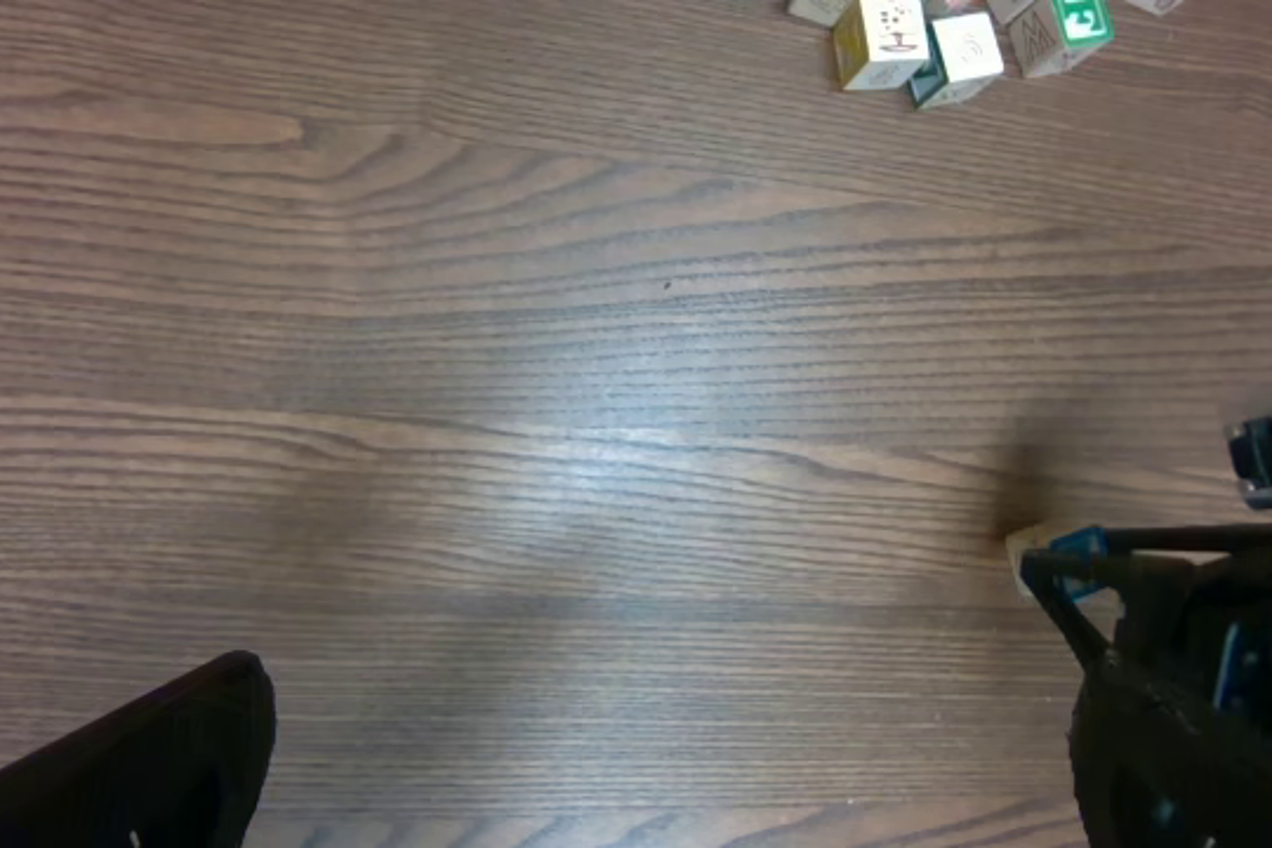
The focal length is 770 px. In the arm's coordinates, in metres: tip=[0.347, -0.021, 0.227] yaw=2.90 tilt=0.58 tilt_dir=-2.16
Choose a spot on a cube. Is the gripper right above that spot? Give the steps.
Cube: at (1051, 38)
Going straight down, the gripper lands at: (535, 553)
Offset right in the picture ≈ 0.240 m
Offset up in the picture ≈ 0.248 m
Picture right, in the arm's axes = (cos(yaw), sin(yaw)) = (cos(2.90), sin(2.90)) = (-0.971, 0.239)
Picture up, in the arm's axes = (-sin(yaw), cos(yaw)) = (-0.239, -0.971)
Move = offset right × picture right + offset up × picture up = 0.240 × (-0.971, 0.239) + 0.248 × (-0.239, -0.971) = (-0.292, -0.183) m
Goal = tip + move = (0.347, -0.021) + (-0.292, -0.183) = (0.055, -0.204) m
Distance to move = √((-0.292)² + (-0.183)²) = 0.345 m
Lined up (within 0.02 m)? 0.345 ≥ 0.02, so no
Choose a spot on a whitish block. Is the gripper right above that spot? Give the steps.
Whitish block: at (889, 60)
Going straight down, the gripper lands at: (535, 553)
Offset right in the picture ≈ 0.149 m
Offset up in the picture ≈ 0.221 m
Picture right, in the arm's axes = (cos(yaw), sin(yaw)) = (cos(2.90), sin(2.90)) = (-0.971, 0.239)
Picture up, in the arm's axes = (-sin(yaw), cos(yaw)) = (-0.239, -0.971)
Move = offset right × picture right + offset up × picture up = 0.149 × (-0.971, 0.239) + 0.221 × (-0.239, -0.971) = (-0.197, -0.179) m
Goal = tip + move = (0.347, -0.021) + (-0.197, -0.179) = (0.150, -0.200) m
Distance to move = √((-0.197)² + (-0.179)²) = 0.266 m
Lined up (within 0.02 m)? 0.266 ≥ 0.02, so no
